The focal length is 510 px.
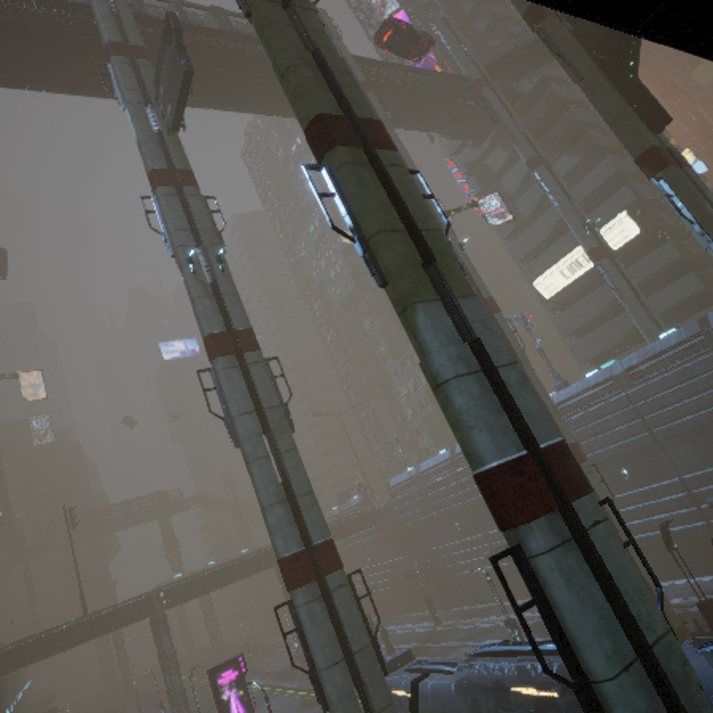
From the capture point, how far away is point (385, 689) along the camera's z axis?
17040 mm

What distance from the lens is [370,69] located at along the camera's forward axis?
4075cm

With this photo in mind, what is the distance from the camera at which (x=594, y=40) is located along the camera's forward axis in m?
23.6

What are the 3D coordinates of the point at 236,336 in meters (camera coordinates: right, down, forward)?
(-5.02, -0.81, 20.51)

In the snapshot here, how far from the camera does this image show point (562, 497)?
9.83m

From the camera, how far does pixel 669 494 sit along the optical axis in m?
35.5

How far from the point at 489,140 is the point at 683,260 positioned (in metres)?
22.1

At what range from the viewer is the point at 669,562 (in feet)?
119

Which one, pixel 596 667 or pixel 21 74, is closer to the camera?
pixel 596 667

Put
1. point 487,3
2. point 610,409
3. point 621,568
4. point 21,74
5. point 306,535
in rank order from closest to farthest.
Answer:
point 621,568
point 306,535
point 21,74
point 610,409
point 487,3

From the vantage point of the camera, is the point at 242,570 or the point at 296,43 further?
the point at 242,570

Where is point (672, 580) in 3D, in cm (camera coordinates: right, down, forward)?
(2058, 1483, 3644)

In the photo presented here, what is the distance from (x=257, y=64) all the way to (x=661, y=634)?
38.1 meters

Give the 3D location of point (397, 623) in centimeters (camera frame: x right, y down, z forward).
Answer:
(410, 2913, 5634)

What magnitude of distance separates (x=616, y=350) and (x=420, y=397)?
28.0 m

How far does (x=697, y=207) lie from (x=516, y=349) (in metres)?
10.7

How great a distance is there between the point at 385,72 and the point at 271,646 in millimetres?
74236

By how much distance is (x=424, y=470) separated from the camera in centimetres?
5416

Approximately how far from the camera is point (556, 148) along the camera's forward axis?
51087 mm

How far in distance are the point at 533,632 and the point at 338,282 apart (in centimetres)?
5476

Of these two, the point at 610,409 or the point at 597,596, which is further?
the point at 610,409

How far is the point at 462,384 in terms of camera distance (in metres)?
10.2

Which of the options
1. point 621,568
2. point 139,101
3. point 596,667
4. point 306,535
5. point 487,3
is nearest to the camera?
point 596,667
